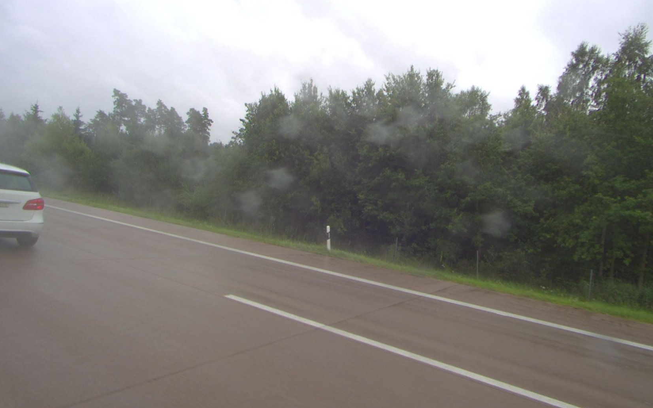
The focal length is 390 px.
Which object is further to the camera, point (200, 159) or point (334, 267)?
point (200, 159)

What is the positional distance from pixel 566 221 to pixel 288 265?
59.3 ft

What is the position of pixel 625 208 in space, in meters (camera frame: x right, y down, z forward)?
(15.37, 0.21, 19.47)

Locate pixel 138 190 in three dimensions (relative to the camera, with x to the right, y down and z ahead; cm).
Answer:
(-2030, -141, 4325)

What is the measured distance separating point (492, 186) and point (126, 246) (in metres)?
19.5

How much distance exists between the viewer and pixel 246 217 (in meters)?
35.9

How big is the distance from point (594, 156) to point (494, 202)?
696 centimetres

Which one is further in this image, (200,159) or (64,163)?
(200,159)

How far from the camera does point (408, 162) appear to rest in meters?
27.3

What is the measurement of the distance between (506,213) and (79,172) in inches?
973

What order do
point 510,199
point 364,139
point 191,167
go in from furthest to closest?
point 191,167 > point 364,139 > point 510,199

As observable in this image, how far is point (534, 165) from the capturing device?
93.1 feet

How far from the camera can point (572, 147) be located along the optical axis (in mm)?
22463

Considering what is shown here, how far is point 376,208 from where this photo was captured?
86.4ft

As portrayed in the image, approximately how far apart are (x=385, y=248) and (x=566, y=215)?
11276mm

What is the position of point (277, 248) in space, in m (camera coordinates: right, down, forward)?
(-1.67, 1.45, 13.38)

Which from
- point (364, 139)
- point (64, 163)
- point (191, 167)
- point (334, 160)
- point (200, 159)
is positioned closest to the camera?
point (64, 163)

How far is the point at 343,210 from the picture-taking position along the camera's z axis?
29140 millimetres

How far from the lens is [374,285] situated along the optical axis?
345 inches

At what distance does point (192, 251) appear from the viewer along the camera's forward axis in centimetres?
995

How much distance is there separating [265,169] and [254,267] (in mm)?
28881

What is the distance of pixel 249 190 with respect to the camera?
34.5 m
